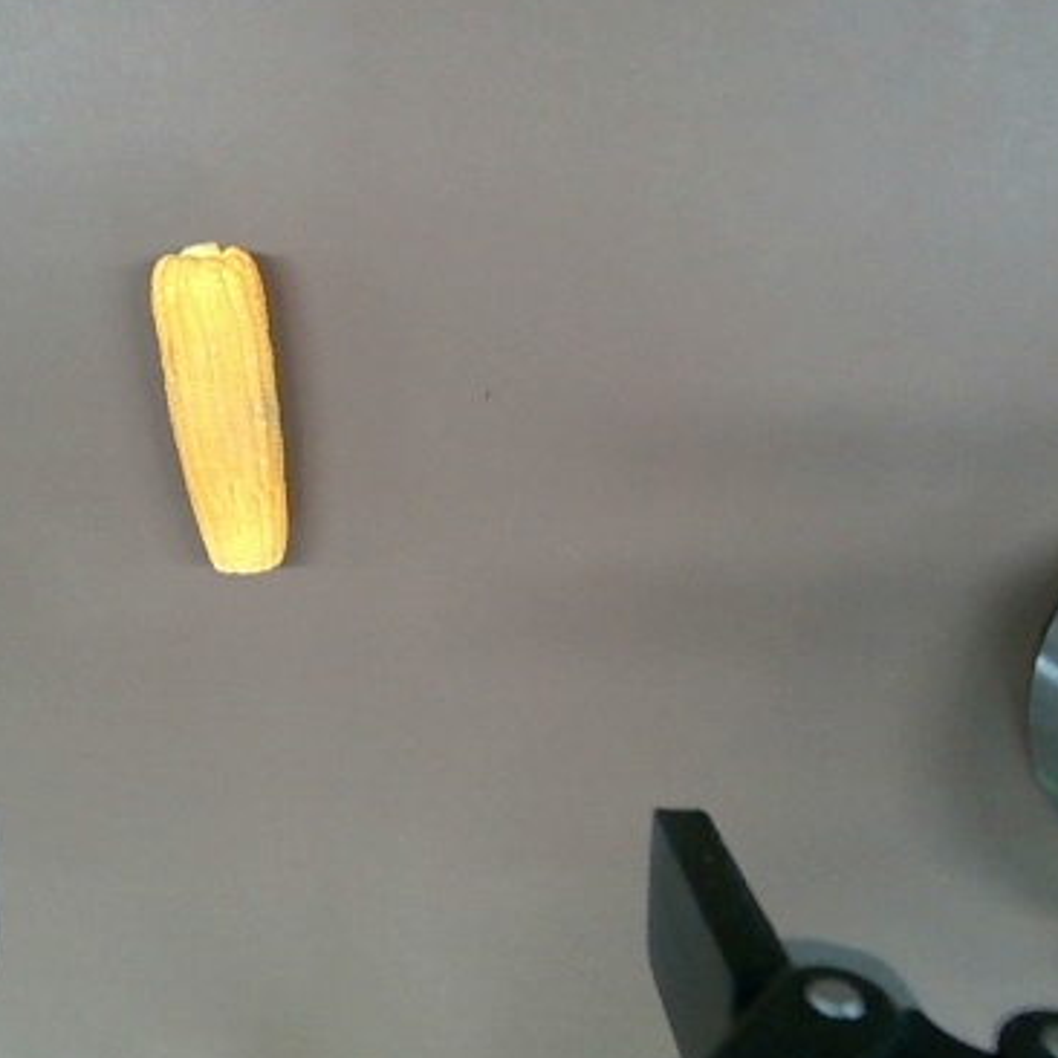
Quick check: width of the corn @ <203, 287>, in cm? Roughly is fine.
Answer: To fit around the corn @ <203, 287>, the fingers should spread 5 cm.
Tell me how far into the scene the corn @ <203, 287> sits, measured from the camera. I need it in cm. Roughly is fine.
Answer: The corn @ <203, 287> is at a depth of 49 cm.
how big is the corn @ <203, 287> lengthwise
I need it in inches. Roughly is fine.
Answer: Lengthwise, the corn @ <203, 287> comes in at around 6 in.
